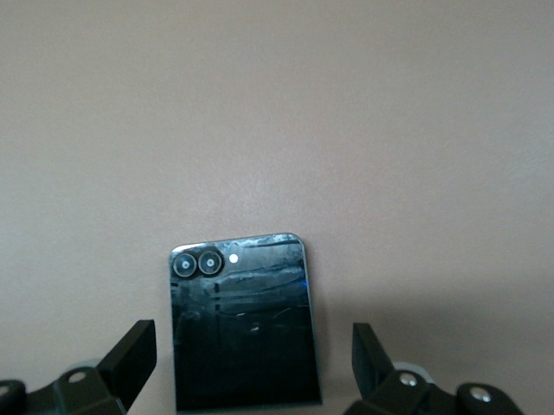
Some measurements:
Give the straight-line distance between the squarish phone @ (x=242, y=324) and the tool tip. approximately 0.8 centimeters
